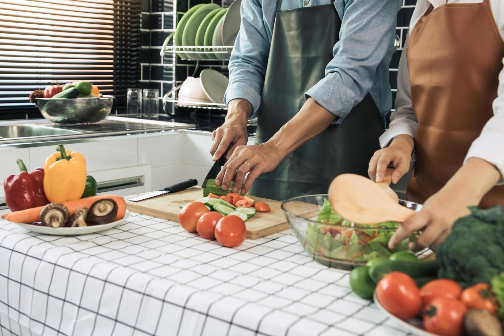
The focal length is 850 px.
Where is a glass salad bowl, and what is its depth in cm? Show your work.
Position in the image: (340, 233)
Opposite edges: (287, 219), (407, 249)
Size in the image = sqrt((407 - 287)^2 + (249 - 219)^2) = 124 px
True size ≈ 22.5 cm
Depth = focal length * true size / size in the image = 850 * 22.5 / 124 = 154.2 cm
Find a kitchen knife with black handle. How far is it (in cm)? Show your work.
Position in the image: (167, 190)
Opposite edges: (128, 200), (197, 181)
Size in the image = sqrt((197 - 128)^2 + (200 - 181)^2) = 72 px
True size ≈ 17.7 cm
Depth = focal length * true size / size in the image = 850 * 17.7 / 72 = 209.0 cm
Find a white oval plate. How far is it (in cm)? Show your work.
Position in the image: (72, 229)
Opposite edges: (16, 224), (129, 215)
Size in the image = sqrt((129 - 16)^2 + (224 - 215)^2) = 113 px
True size ≈ 22.3 cm
Depth = focal length * true size / size in the image = 850 * 22.3 / 113 = 167.7 cm
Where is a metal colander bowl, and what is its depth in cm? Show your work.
Position in the image: (75, 109)
Opposite edges: (39, 110), (111, 108)
Size in the image = sqrt((111 - 39)^2 + (110 - 108)^2) = 72 px
True size ≈ 26.8 cm
Depth = focal length * true size / size in the image = 850 * 26.8 / 72 = 316.4 cm
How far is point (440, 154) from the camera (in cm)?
191.0
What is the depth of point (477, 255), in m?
1.260
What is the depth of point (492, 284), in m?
1.231
